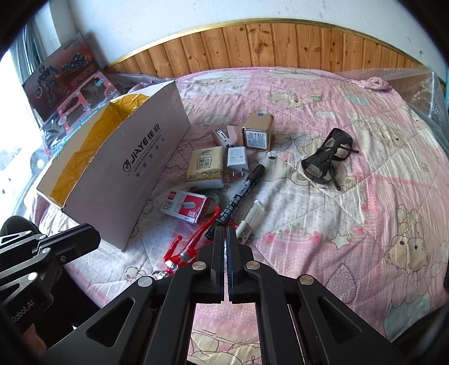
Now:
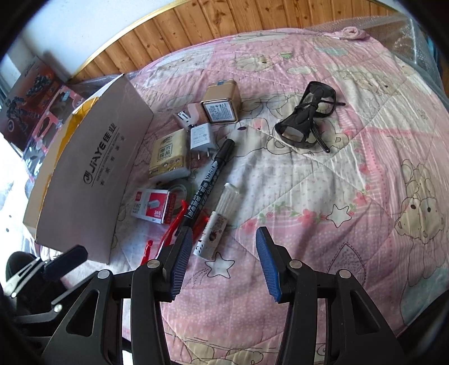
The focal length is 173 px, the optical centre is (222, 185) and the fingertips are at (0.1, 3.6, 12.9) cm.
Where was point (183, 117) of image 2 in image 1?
[221, 136]
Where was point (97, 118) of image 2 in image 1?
[146, 114]
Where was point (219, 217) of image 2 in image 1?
[247, 226]
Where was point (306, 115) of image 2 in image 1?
[326, 157]
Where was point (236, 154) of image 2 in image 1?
[265, 179]
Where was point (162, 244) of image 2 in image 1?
[191, 242]
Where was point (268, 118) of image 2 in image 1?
[294, 154]
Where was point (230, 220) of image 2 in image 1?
[254, 231]
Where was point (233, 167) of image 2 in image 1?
[261, 188]
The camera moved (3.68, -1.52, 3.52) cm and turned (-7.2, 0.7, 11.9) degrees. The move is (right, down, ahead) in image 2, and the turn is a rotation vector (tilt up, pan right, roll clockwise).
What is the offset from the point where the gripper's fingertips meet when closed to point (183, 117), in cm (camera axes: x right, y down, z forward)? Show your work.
Match in image 1: (221, 136)
Lens distortion: too large to triangulate
Depth ≈ 26.3 cm
Right of the camera ≈ -6.4 cm
Down from the camera ≈ -11.2 cm
Offset = (right, down, depth) − fingertips = (-6.4, -11.2, 26.3) − (0.1, 3.6, 12.9) = (-6.5, -14.8, 13.4) cm
Would closing now pinch that exact spot? no
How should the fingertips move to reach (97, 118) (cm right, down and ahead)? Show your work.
Match in image 1: (146, 114)
Lens distortion: too large to triangulate
Depth ≈ 19.8 cm
Right of the camera ≈ -19.1 cm
Down from the camera ≈ -10.4 cm
Offset = (right, down, depth) − fingertips = (-19.1, -10.4, 19.8) − (0.1, 3.6, 12.9) = (-19.2, -14.0, 6.9) cm
Would closing now pinch that exact spot? no
